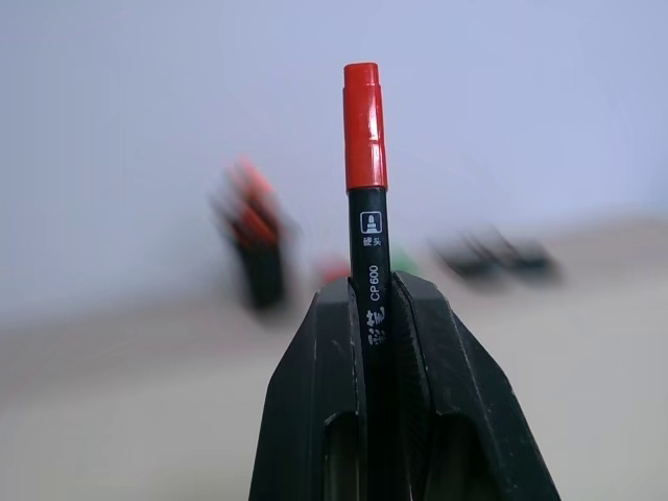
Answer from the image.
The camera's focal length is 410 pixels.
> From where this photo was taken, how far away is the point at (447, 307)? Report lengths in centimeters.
approx. 7.6 cm
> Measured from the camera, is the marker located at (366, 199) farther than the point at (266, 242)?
no
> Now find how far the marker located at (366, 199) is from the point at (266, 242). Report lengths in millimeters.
approx. 404 mm
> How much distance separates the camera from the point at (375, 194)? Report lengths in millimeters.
approx. 97 mm
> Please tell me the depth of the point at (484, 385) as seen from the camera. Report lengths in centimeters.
approx. 6.3 cm
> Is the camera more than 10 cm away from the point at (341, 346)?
no
